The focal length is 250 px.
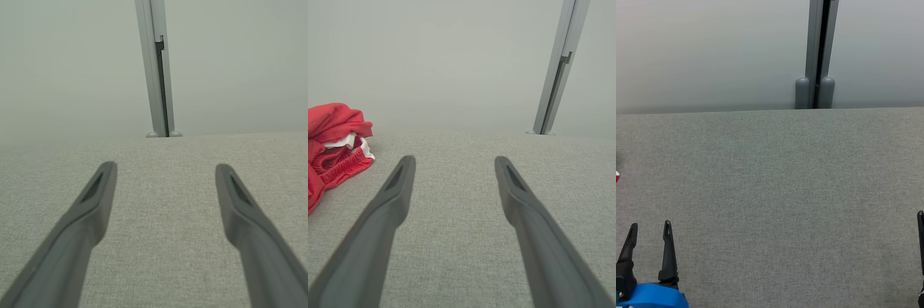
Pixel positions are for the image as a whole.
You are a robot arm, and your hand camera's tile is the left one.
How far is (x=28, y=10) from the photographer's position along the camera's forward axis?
634 mm

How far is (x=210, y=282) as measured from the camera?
0.18m

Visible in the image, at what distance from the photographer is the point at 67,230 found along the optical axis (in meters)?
0.07

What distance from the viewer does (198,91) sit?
2.170 feet

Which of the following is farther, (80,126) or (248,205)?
(80,126)

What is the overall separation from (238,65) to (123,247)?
1.783 ft

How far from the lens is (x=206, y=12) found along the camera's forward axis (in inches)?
22.30

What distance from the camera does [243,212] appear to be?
0.08 m

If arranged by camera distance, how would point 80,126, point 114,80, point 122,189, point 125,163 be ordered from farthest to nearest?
1. point 80,126
2. point 114,80
3. point 125,163
4. point 122,189

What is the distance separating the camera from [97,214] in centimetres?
8.1

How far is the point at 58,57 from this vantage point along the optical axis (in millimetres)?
681

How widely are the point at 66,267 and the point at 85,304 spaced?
147mm

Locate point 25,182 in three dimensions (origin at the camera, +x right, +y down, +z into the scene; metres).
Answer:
(-0.170, 0.038, 0.341)

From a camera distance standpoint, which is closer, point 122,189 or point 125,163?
point 122,189

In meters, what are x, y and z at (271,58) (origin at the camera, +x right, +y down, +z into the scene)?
(0.281, -0.230, 0.584)

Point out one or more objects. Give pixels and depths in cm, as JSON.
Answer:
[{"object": "pale grey wall panels", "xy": [304, 51], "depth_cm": 56.0}]

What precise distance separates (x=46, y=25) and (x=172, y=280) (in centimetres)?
68.3

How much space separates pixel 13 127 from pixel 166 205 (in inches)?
29.07
